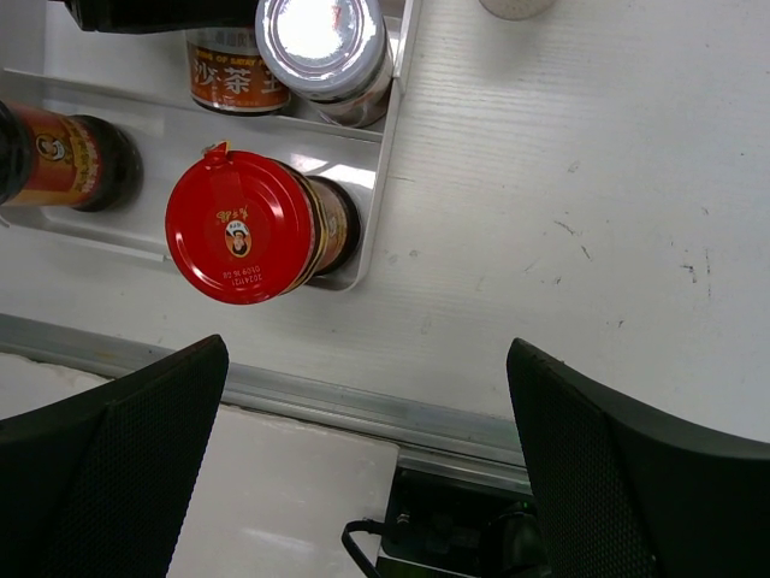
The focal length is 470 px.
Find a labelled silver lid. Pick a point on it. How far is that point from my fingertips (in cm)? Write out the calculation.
Where the fingertips would meet: pixel (365, 348), depth: about 14.9 cm
Labelled silver lid: pixel (321, 47), depth: about 22.0 cm
Forward = object depth - fingertip depth = 22.0 - 14.9 = 7.1 cm
Right of the fingertips: about -2.4 cm
Down from the fingertips: about -13.4 cm
Distance = sqrt(forward^2 + right^2 + down^2) = sqrt(7.1^2 + (-2.4)^2 + (-13.4)^2) = 15.4 cm
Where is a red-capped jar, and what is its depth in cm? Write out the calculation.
Pixel: (255, 228)
Opposite edges: (236, 303), (283, 164)
Span in pixels = sqrt((283 - 236)^2 + (303 - 164)^2) = 147 px
True span: about 6.1 cm
Distance = focal length * true span / span in pixels = 470 * 6.1 / 147 = 19.5 cm
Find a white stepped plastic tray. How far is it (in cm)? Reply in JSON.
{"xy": [126, 81], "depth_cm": 33.2}
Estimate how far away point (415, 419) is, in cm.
35.0
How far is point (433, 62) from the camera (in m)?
0.309
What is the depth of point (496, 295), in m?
0.326
